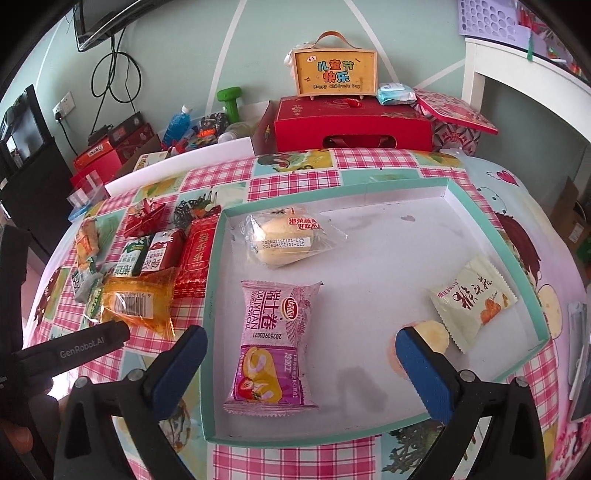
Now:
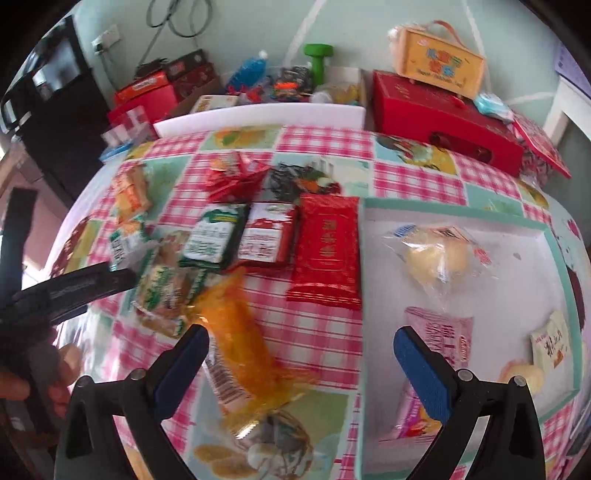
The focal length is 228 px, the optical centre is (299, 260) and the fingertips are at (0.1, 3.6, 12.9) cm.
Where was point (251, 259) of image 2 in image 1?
[146, 270]
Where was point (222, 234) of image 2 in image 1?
[133, 258]
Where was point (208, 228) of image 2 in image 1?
[126, 256]
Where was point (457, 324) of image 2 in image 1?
[288, 289]
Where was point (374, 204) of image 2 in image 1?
[234, 212]
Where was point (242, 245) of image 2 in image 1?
[144, 263]
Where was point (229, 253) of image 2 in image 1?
[137, 270]
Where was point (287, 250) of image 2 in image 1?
[170, 261]
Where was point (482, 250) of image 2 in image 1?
[313, 216]
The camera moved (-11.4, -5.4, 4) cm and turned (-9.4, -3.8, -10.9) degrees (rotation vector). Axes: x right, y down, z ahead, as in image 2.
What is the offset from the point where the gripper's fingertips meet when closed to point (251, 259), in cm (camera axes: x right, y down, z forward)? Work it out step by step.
Match in image 1: (146, 270)
Lens distortion: too large to triangulate
Depth by eye: about 18.0 cm
Right of the camera = (x - centre x) * depth / focal length = (251 - 299) * 18.0 / 228 = -3.8 cm
Down from the camera = (y - centre y) * depth / focal length = (259 - 260) * 18.0 / 228 = -0.1 cm
From the fingertips = (right, down, depth) - fingertips = (-3.8, -0.1, 18.0) - (0.1, 3.6, 12.9) = (-3.9, -3.7, 5.1) cm
Between the fingers? no
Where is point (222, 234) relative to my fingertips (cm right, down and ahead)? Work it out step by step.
Match in image 1: (133, 258)
Lens distortion: too large to triangulate
Depth by eye: about 19.3 cm
Right of the camera: about -6.8 cm
Down from the camera: about -2.3 cm
From the fingertips = (right, down, depth) - fingertips = (-6.8, -2.3, 19.3) - (0.1, 3.6, 12.9) = (-6.9, -5.9, 6.4) cm
Between the fingers? no
